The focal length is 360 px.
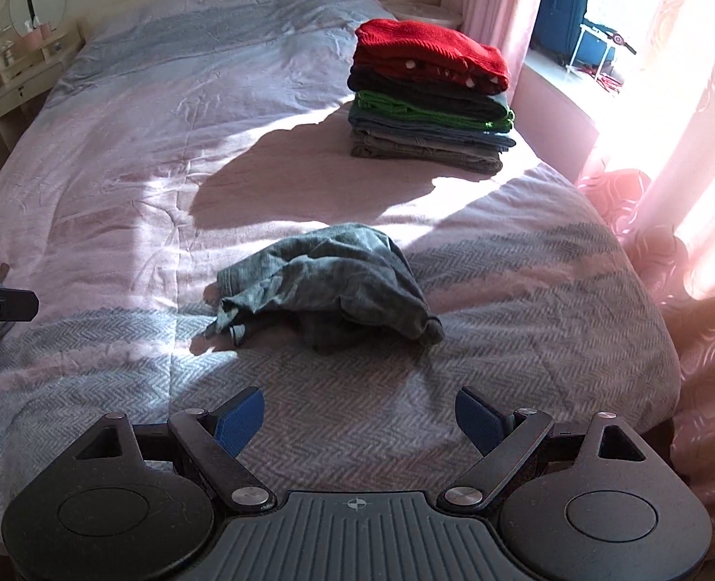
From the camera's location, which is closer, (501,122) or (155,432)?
(155,432)

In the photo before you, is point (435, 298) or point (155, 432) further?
point (435, 298)

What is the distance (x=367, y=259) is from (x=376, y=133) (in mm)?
338

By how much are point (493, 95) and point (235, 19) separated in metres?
1.18

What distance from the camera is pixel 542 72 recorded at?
1.26 m

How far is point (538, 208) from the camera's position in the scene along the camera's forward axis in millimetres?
564

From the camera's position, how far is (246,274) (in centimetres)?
46.1

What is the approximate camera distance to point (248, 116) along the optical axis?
736mm

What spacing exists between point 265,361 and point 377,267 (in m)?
0.16

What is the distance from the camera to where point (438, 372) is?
389 millimetres

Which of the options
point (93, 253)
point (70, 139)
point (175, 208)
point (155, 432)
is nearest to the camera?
point (155, 432)

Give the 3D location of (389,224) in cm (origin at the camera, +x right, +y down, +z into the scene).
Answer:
(4.8, -10.0, 54.4)

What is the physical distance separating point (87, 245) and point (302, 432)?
501mm

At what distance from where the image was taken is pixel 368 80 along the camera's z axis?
1.859ft

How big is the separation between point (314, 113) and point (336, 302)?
0.59 metres

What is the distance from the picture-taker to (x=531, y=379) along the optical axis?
36.7cm

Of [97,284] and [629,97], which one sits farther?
[629,97]

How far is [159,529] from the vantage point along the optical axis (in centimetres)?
4.3

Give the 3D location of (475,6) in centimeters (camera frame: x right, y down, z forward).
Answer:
(54.6, -133.2, 124.7)

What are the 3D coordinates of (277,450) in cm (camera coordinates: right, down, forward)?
(-7.4, 14.7, 30.8)

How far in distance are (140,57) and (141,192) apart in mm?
947

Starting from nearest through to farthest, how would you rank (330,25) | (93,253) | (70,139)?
(93,253) → (70,139) → (330,25)

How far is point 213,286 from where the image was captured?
474 mm
